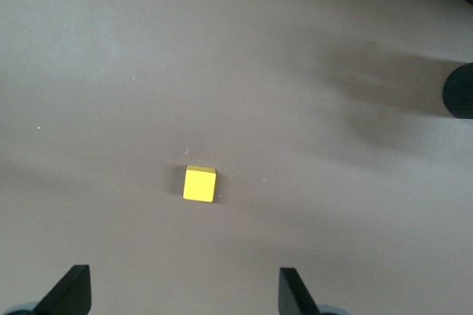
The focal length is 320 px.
Counting only the direction the gripper points, the yellow block is ahead of the jaw tips by 37.1 centimeters.
